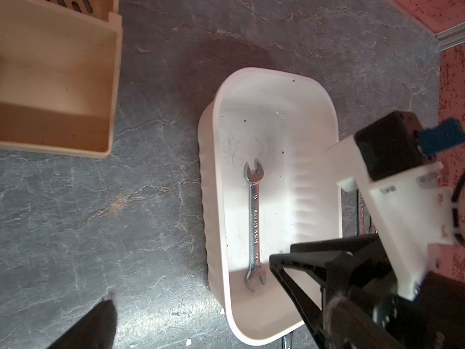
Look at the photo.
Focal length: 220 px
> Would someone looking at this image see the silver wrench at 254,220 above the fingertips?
Yes
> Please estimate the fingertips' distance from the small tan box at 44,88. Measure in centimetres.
20.3 centimetres
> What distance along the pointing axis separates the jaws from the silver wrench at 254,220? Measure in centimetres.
17.0 centimetres
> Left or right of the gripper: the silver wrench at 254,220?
Right
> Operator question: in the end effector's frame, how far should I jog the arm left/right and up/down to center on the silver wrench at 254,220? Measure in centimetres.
Right 4.0 centimetres / down 7.9 centimetres
